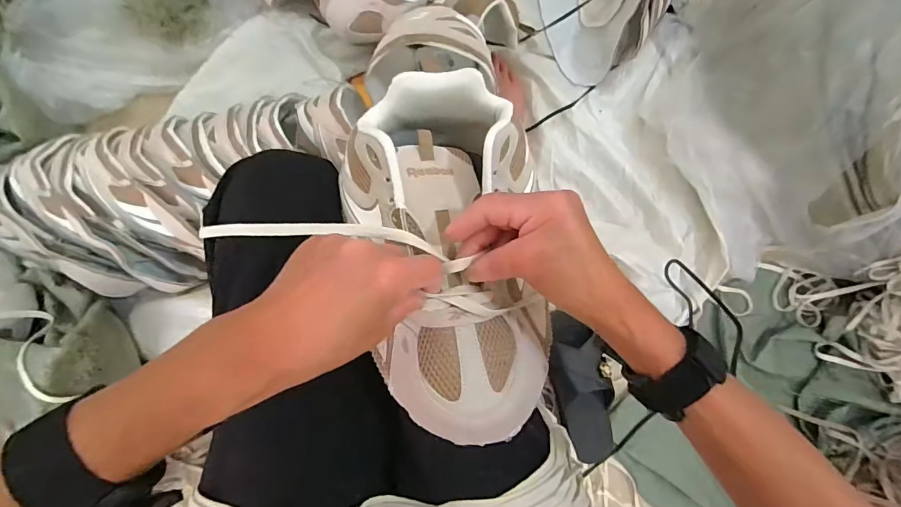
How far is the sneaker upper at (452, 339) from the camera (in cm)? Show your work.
Edge pixels: (425, 72), (463, 445)
Actual size ≈ 26.7 cm
Apparent size = √((463 - 425)² + (445 - 72)²) = 375 px
Focal length ≈ 420 px
Distance from the camera = focal length × actual size / apparent size = 420 × 26.7 / 375 = 29.9 cm
